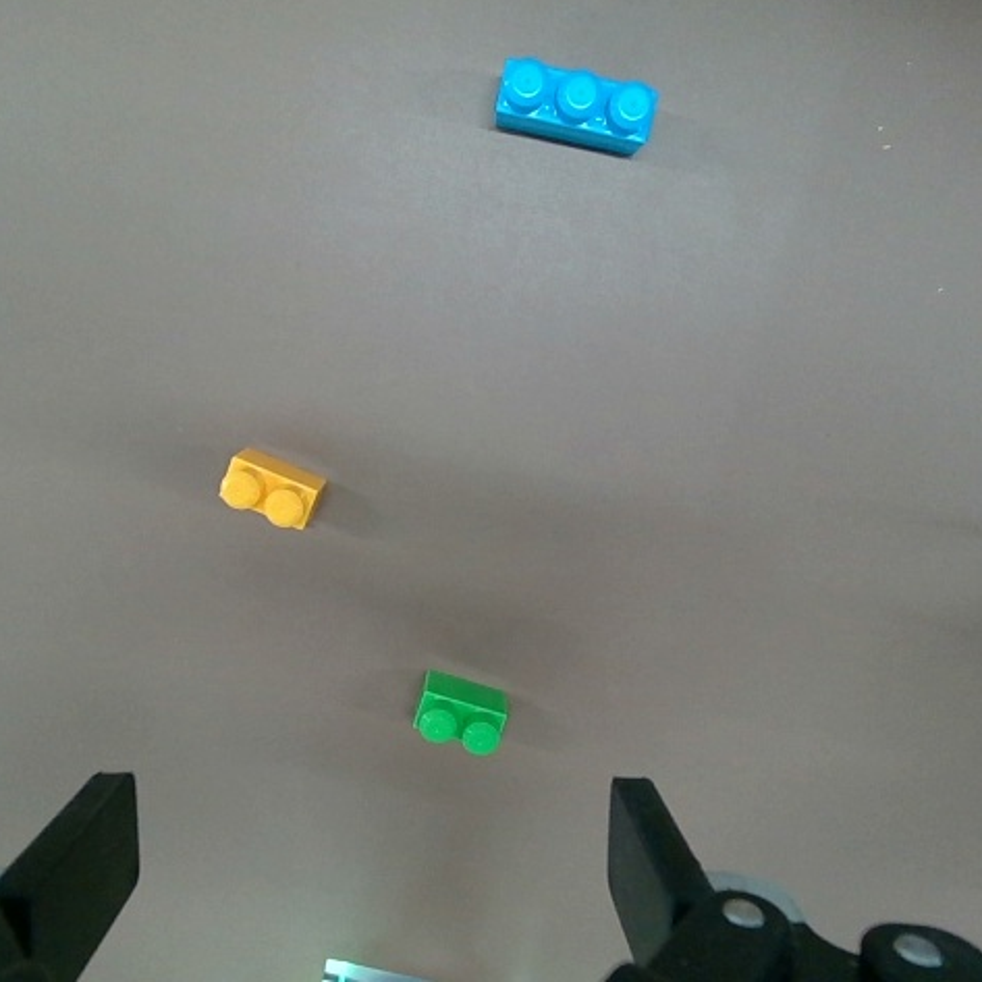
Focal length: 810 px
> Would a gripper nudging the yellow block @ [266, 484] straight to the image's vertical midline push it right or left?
right
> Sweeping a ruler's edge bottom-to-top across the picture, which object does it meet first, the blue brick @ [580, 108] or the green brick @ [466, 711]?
the green brick
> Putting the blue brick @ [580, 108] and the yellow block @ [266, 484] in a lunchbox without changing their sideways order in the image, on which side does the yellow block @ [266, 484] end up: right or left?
left
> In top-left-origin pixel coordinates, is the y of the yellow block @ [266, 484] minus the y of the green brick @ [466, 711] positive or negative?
negative
